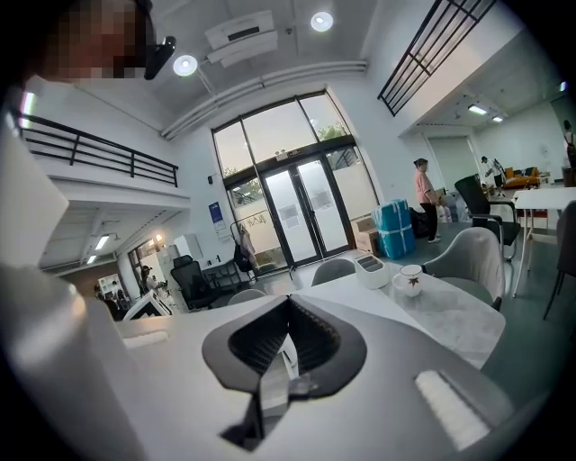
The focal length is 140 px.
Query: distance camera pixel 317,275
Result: 2.8 feet.
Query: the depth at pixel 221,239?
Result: 9.4 feet.
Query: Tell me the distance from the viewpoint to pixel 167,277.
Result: 8.8 feet.
